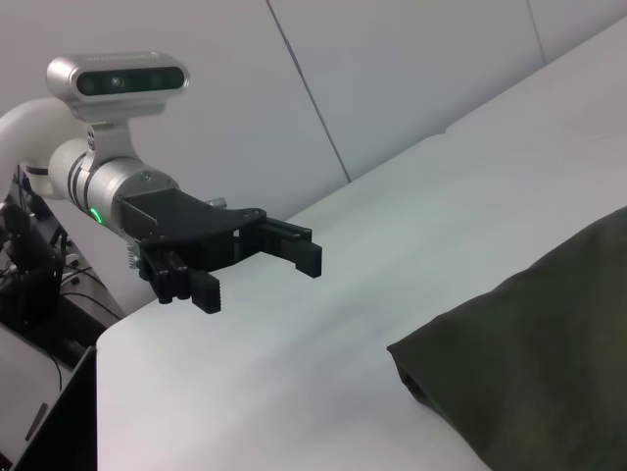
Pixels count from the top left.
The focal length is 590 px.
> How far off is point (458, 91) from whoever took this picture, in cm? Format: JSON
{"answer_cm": 94.9}
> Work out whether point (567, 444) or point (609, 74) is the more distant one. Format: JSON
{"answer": "point (609, 74)"}
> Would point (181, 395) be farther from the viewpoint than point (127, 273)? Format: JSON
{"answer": false}
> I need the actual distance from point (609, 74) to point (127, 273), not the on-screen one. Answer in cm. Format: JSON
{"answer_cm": 72.8}
